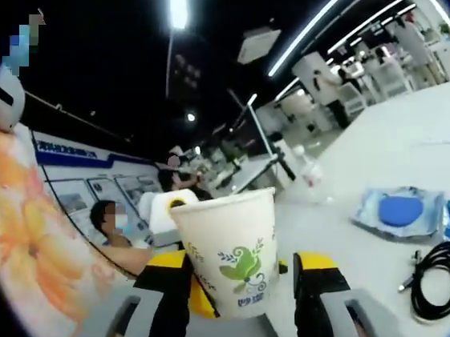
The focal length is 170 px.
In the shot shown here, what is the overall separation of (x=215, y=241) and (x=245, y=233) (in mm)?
15

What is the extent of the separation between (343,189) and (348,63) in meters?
3.443

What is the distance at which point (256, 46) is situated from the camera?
2539 millimetres

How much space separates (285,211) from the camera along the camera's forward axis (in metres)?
0.540

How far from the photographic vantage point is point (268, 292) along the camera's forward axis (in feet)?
0.273

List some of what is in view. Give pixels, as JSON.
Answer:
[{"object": "blue disc", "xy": [400, 213]}, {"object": "coiled black cable", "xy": [446, 281]}]

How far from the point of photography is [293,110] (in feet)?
14.805

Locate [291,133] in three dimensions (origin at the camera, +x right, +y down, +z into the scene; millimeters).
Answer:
(1996, -1081, 4769)

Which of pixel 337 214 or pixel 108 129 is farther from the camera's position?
pixel 108 129

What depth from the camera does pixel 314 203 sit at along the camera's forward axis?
0.455m

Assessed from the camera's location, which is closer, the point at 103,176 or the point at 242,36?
the point at 242,36

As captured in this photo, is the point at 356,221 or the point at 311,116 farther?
the point at 311,116

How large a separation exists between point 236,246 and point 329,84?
3.422 meters

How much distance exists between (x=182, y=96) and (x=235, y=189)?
2.019 feet

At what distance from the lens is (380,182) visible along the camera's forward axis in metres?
0.285

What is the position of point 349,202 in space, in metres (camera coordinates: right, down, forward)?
(0.308, 0.085, 0.330)

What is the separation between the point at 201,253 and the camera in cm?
8.3

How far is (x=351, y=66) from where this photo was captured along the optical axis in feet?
7.054
